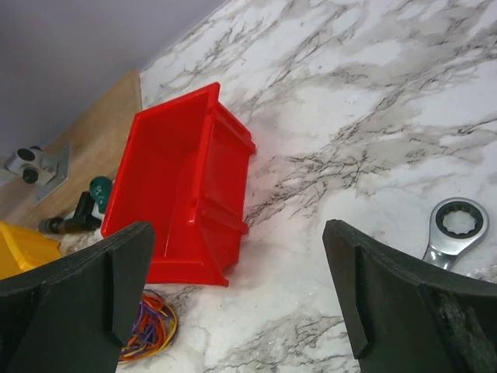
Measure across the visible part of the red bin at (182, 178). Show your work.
Real span ≈ 18.2 cm
Edges: (169, 282), (187, 94)
Span in pixels = √((187 − 169)² + (282 − 94)²) = 189 px
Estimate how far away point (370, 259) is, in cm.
9.5
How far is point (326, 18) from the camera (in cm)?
35.8
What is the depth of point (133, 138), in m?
0.328
